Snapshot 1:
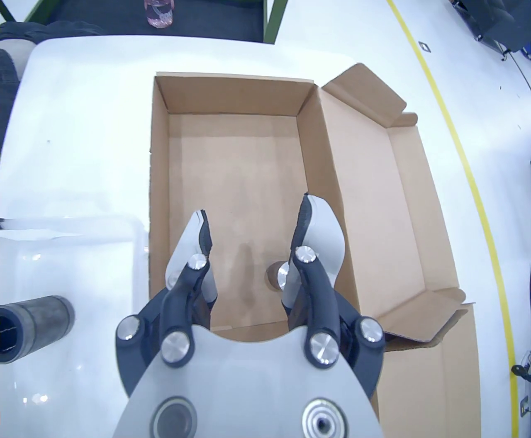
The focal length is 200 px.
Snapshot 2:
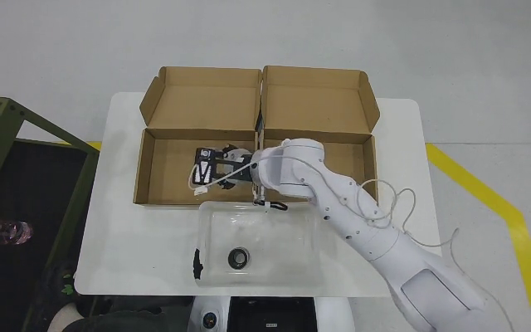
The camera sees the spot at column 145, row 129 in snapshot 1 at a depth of 0.286 m.
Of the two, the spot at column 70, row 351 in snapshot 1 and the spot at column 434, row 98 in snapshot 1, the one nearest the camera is the spot at column 70, row 351 in snapshot 1.
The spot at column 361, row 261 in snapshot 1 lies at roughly 0.229 m from the camera.
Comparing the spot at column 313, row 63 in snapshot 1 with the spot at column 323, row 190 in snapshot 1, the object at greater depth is the spot at column 313, row 63 in snapshot 1.
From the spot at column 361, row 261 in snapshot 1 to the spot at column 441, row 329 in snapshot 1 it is 0.115 m.
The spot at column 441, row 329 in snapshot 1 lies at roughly 0.206 m from the camera.
